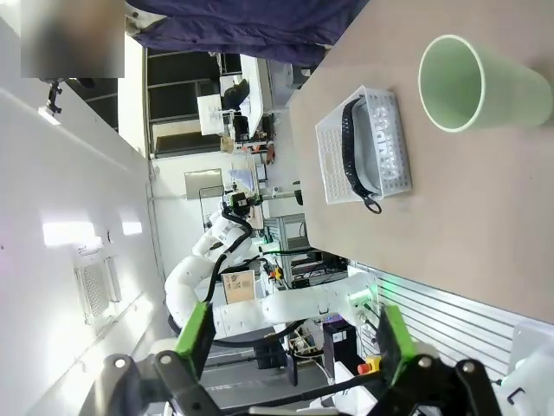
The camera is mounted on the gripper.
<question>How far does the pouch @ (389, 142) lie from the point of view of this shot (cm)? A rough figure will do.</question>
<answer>roughly 57 centimeters</answer>
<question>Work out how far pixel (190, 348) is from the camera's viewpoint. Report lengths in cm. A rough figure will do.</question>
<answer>roughly 10 centimeters</answer>
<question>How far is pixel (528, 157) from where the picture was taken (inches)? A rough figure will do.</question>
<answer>roughly 12 inches</answer>
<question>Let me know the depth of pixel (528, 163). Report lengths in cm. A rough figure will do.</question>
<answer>roughly 31 centimeters</answer>
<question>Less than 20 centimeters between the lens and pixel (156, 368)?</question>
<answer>yep</answer>
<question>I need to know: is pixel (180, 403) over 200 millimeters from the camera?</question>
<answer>nope</answer>
